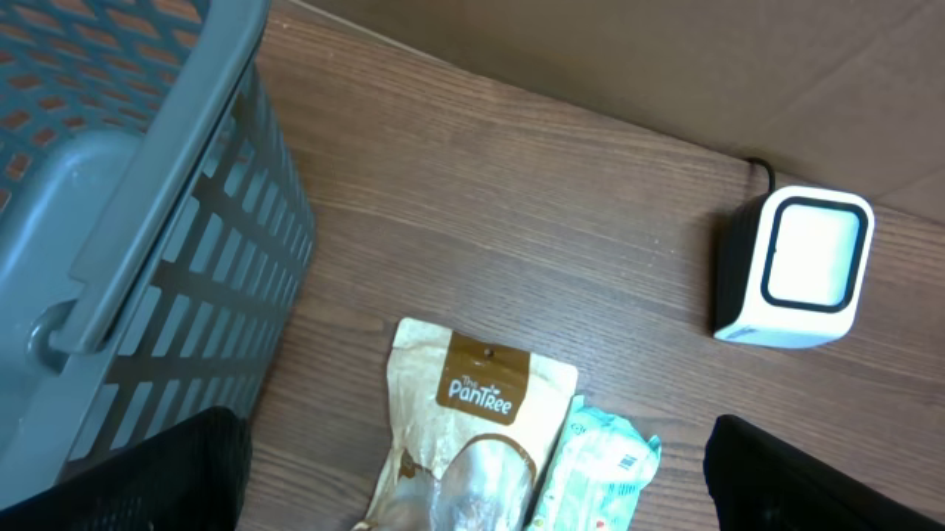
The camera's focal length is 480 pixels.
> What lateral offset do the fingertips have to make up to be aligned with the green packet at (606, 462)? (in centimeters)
Right by 10.3 centimeters
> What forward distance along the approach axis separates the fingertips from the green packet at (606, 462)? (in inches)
7.8 inches
